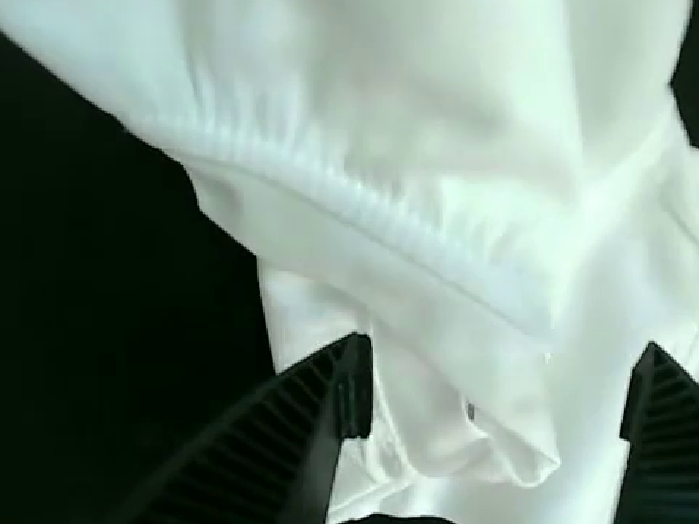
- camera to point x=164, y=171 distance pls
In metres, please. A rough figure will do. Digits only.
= 0.15
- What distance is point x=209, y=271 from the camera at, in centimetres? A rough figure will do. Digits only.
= 17
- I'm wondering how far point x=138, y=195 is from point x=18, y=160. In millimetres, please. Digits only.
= 27
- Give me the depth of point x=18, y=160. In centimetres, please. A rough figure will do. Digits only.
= 16
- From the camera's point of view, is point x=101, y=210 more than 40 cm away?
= no
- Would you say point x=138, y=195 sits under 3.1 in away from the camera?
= no
